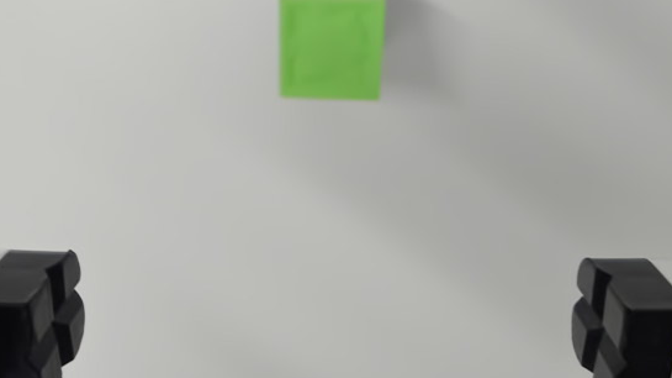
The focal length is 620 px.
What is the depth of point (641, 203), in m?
0.458
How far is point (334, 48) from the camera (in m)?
0.321
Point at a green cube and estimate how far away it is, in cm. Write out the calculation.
Pixel: (329, 17)
Endpoints: (281, 40), (382, 40)
Span in pixels = 382 - 281 = 101 px
Physical span ≈ 5.2 cm
Depth = focal length · physical span / span in pixels = 620 · 5.2 / 101 = 31.9 cm
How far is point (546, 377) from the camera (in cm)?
50.1
